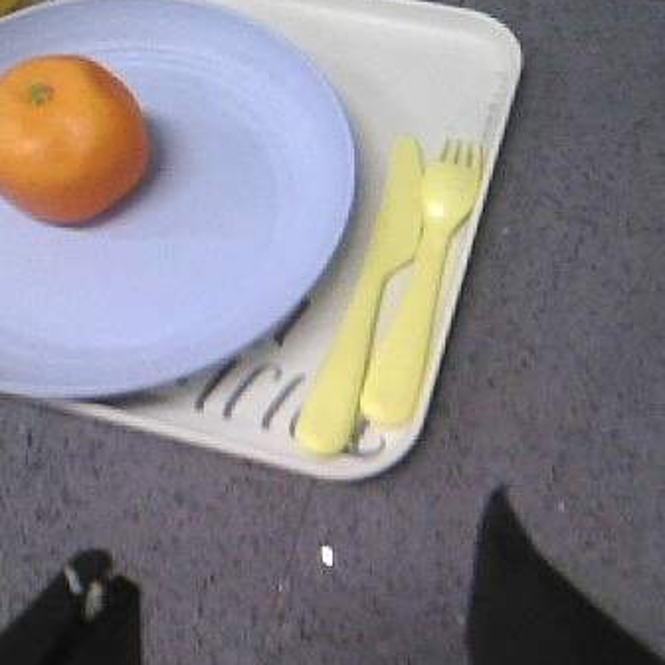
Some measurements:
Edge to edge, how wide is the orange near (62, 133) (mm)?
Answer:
70 mm
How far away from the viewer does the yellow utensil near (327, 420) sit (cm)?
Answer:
38.8 cm
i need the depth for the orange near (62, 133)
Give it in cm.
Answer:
39.8 cm
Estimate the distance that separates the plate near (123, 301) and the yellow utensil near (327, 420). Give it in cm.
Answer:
10.7 cm
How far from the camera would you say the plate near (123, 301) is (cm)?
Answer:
42.6 cm
